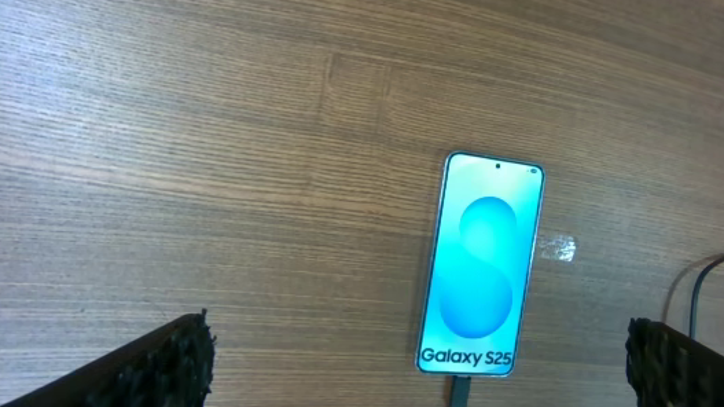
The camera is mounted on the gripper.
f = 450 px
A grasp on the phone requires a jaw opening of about 6.9cm.
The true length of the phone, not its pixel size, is 14.5cm.
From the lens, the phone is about 29.4cm away.
